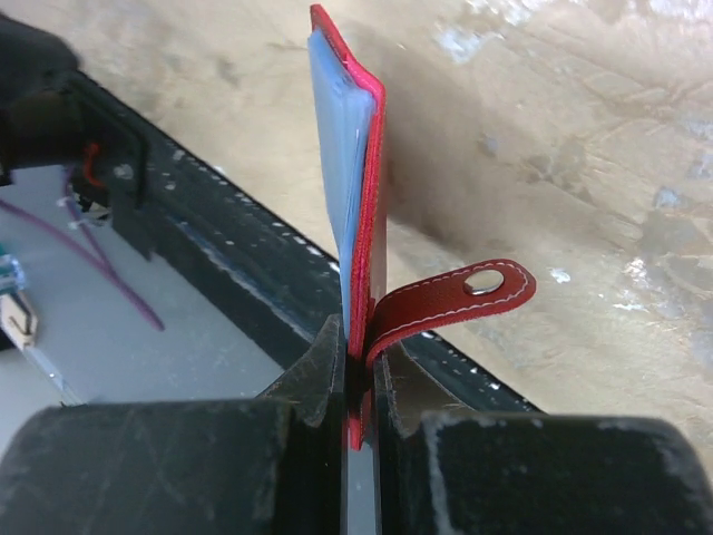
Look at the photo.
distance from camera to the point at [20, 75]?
18.1 centimetres
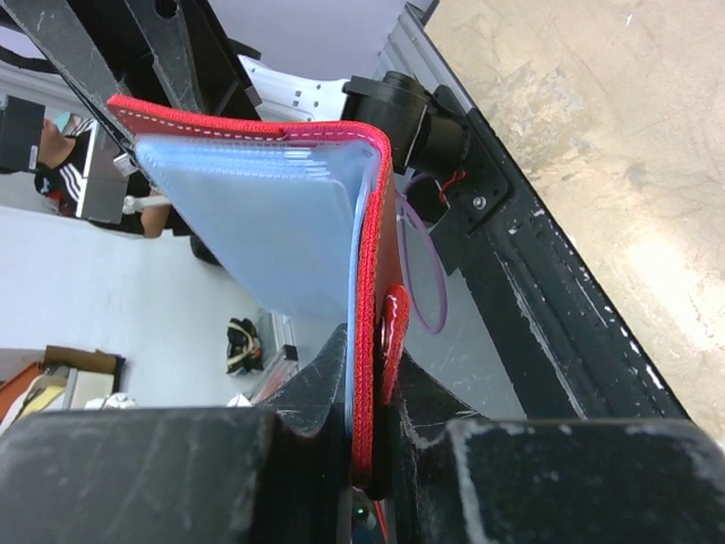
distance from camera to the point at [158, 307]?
259.9 centimetres
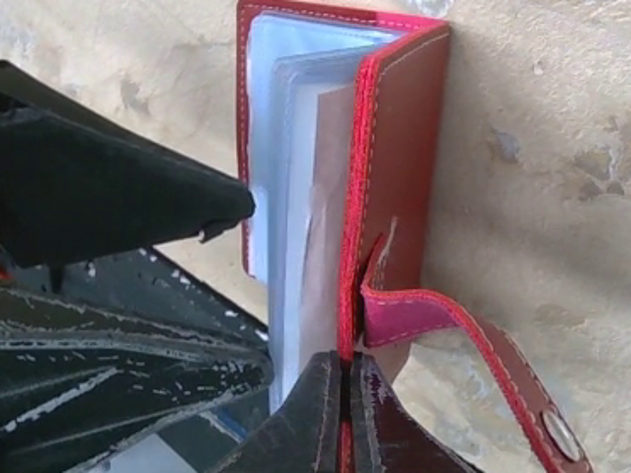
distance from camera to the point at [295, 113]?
13.1 centimetres
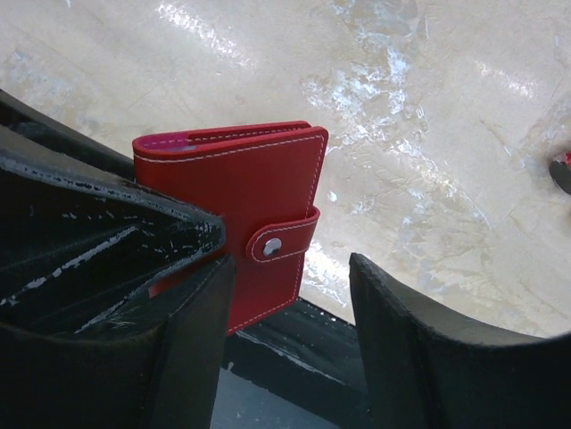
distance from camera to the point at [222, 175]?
12.3 centimetres
